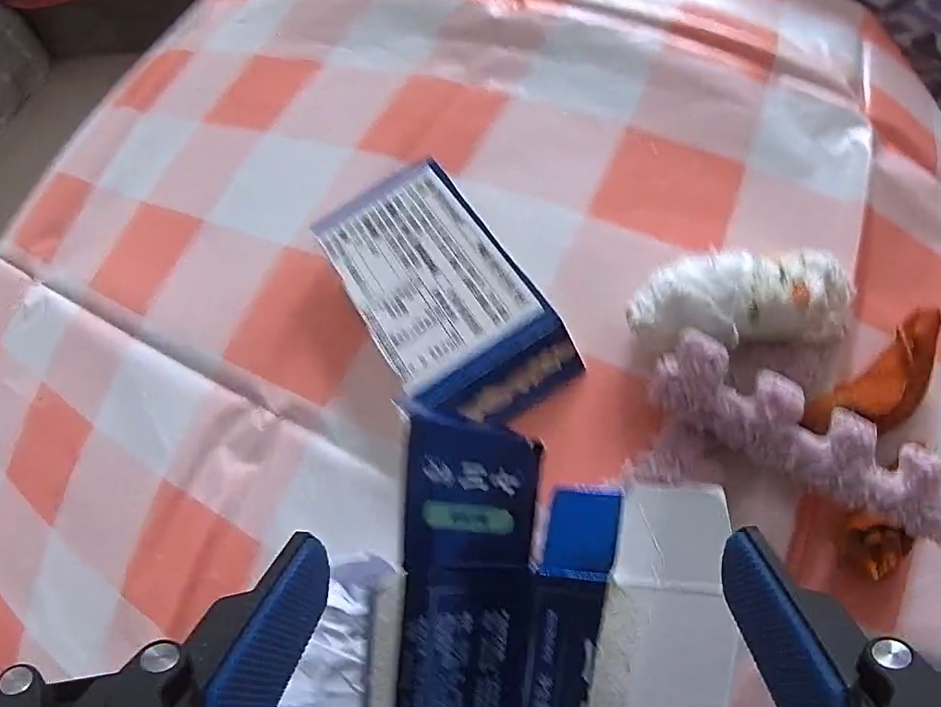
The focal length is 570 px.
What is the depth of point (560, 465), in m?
0.19
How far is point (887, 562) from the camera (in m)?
0.15
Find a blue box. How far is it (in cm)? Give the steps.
Position in the image: (472, 342)
Edge pixels: (377, 344), (510, 258)
Apparent size = sqrt((510 - 377)**2 + (344 - 258)**2) = 158 px
Real size ~ 5.5 cm
Depth = focal length * real size / apparent size = 570 * 5.5 / 158 = 19.8 cm
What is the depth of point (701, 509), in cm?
14.4
